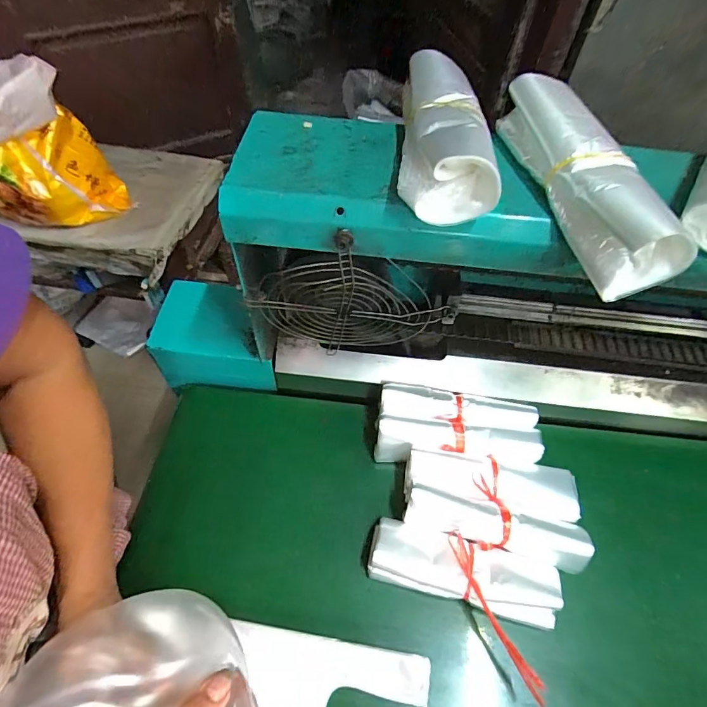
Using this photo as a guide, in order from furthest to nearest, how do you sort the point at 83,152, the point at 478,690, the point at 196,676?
the point at 83,152 → the point at 478,690 → the point at 196,676

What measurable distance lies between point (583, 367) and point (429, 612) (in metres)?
0.357

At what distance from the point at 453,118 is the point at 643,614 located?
0.546 meters

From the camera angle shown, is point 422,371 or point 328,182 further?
point 422,371

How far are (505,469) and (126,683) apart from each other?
42.1cm

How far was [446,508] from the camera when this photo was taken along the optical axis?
47.9 cm

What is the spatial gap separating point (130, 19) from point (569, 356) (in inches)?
59.61

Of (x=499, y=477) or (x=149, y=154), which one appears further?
(x=149, y=154)

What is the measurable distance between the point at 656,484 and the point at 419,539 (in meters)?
0.336

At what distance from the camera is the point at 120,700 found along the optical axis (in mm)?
256

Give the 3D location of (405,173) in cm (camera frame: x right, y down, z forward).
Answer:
(4.0, -13.8, 32.5)

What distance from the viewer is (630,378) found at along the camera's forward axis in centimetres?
55.0

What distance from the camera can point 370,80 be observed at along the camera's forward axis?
158.6 centimetres

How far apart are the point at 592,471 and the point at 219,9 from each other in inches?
64.54

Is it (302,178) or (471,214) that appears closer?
(471,214)

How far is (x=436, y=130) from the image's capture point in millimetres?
329

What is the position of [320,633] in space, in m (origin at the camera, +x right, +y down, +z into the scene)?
(-0.035, 0.296, 0.445)

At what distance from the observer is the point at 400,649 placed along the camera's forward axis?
440mm

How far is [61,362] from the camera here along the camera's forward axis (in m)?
0.316

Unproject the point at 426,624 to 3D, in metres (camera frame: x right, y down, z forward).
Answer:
(0.079, 0.293, 0.456)

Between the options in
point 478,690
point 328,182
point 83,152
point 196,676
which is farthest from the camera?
point 83,152

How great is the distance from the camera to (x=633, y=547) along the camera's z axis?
1.658 ft

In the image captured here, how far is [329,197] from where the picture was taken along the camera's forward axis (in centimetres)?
34.0
